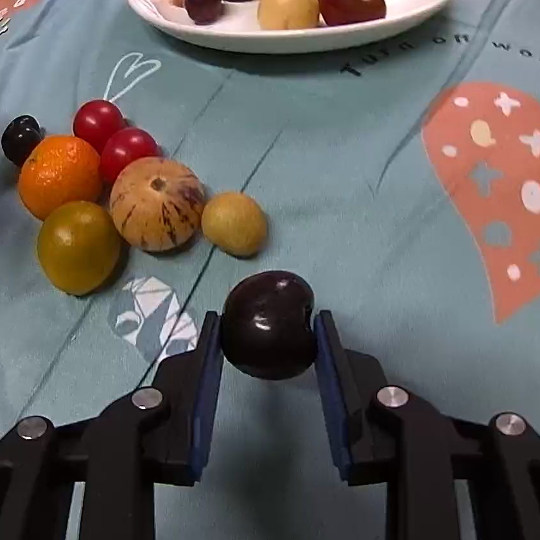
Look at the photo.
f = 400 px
Any idea how wide the smooth yellow-orange fruit at (235,225) is (cm)?
2.8
How far from the camera would you say the smooth yellow-orange fruit at (235,225) is (cm)?
15.8
